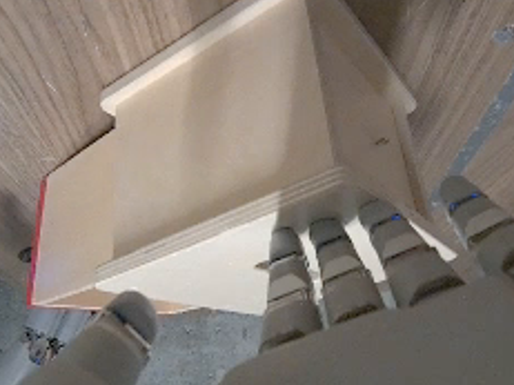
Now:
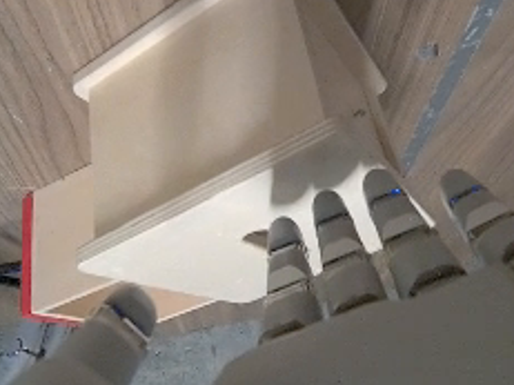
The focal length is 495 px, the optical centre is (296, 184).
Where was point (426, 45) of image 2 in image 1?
[504, 27]
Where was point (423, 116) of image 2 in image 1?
[490, 108]
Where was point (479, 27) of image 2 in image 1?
out of view
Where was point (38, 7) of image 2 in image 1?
out of view
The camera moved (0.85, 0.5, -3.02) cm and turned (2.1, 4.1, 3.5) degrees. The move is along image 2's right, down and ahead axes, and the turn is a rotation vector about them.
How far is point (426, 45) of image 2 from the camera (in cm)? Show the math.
Same point in image 1: (504, 27)
Lens distortion: small, but non-square pixels can throw off triangulation
Depth ~ 32.6 cm
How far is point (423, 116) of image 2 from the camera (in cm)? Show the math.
Same point in image 1: (490, 108)
Lens distortion: small, but non-square pixels can throw off triangulation
Depth ~ 40.1 cm
